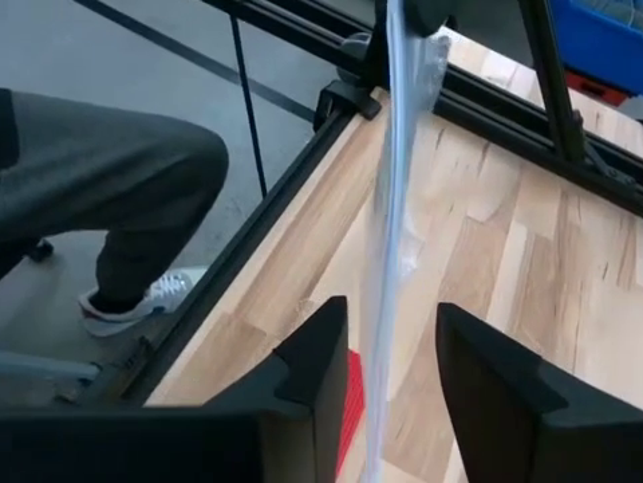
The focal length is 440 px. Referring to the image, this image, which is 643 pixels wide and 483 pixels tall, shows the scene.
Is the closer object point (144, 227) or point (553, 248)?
point (553, 248)

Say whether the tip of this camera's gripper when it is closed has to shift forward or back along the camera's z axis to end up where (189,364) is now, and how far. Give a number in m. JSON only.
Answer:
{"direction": "forward", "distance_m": 0.171}

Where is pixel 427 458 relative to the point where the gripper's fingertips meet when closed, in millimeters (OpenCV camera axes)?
(49, 119, 163)

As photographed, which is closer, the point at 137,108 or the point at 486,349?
the point at 486,349

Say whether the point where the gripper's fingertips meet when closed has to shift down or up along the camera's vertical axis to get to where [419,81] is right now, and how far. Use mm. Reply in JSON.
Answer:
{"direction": "up", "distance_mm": 63}

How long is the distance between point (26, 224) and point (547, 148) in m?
0.61

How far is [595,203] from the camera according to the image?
43.6 cm

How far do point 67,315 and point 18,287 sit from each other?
0.473 feet

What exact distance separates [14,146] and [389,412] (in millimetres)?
534

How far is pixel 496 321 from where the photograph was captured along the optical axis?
335mm

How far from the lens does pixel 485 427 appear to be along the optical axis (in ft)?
0.24

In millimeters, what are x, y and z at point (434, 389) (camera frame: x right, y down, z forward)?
(80, 104, 297)

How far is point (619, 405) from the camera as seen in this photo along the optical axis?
5.8cm

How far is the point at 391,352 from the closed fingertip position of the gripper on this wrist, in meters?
0.21

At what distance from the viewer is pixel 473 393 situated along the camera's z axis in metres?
0.08

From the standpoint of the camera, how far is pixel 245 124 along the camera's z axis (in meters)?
1.60

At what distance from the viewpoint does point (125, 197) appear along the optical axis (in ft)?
1.94

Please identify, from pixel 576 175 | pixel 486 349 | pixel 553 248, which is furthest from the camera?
pixel 576 175

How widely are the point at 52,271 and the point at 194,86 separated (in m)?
0.87

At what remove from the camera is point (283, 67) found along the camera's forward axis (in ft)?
5.98

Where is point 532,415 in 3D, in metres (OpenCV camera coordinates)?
(0.030, 0.024, 0.058)

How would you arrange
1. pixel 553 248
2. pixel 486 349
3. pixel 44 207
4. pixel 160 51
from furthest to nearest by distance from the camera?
pixel 160 51
pixel 44 207
pixel 553 248
pixel 486 349

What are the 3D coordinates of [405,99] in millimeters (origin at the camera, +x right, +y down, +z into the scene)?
(21, -35, 107)

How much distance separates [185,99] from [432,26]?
166.3 centimetres

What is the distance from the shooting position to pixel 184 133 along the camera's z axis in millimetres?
619

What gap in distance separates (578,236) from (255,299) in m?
0.32

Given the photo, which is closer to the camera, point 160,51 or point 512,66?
point 512,66
